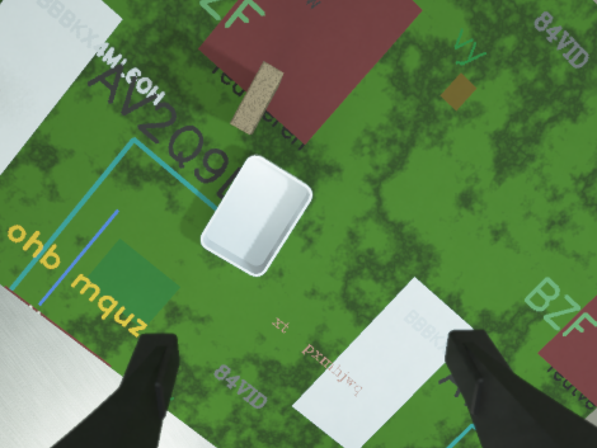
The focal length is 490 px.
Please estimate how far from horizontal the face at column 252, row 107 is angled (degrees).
0
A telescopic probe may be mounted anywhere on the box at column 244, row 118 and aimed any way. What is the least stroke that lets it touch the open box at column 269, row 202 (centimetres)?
1.4
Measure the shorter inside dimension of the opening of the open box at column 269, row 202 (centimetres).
4.8
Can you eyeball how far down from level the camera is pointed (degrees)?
79
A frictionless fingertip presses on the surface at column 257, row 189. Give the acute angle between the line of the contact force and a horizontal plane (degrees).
90
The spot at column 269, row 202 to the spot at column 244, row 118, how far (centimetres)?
10.1
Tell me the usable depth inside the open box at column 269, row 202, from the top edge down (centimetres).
2.2
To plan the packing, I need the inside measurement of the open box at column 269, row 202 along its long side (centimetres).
7.1
